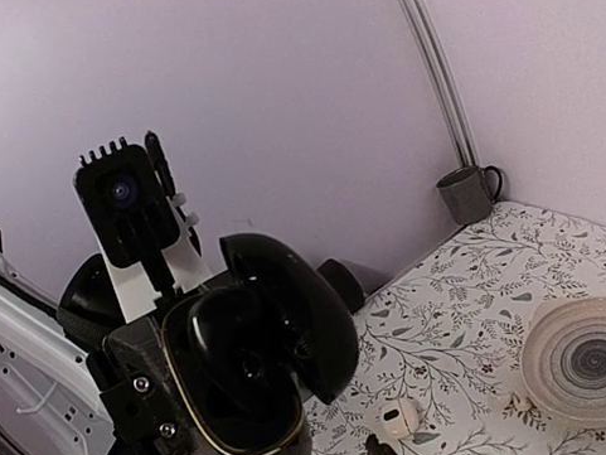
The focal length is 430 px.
depth from camera for the spot at pixel (326, 164)
(Unit: millimetres)
about 714 millimetres
What's the z-distance of the spot at pixel (364, 103) from the camera? (Unit: millimetres)
about 717 millimetres
need distance the spot at pixel (258, 30) to the spot at pixel (199, 46)
(Unit: millimetres)
about 96 millimetres
How much farther off is the spot at pixel (199, 46) than the spot at pixel (6, 378)? (Unit: millimetres)
about 249 millimetres
